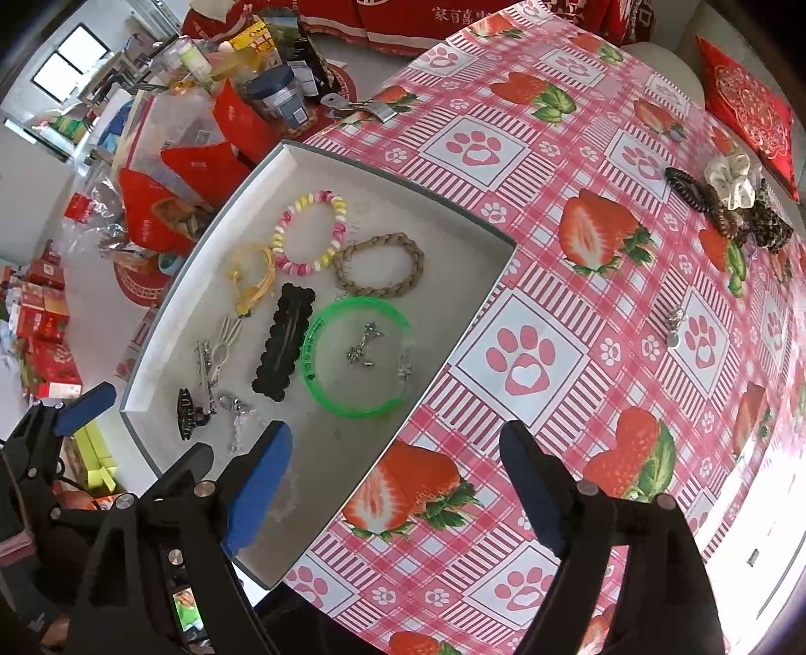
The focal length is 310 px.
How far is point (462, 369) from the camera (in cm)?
19.7
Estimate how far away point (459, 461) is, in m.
0.188
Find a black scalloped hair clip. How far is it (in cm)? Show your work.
Position in the image: (295, 306)
Edges: (267, 396), (301, 287)
Apparent size = sqrt((301 - 267)^2 + (396 - 287)^2) = 114 px
Actual size ≈ 7.9 cm
Distance = focal length * actual size / apparent size = 310 * 7.9 / 114 = 21.5 cm
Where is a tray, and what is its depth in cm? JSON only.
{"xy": [468, 253], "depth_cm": 20.0}
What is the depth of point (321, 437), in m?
0.200
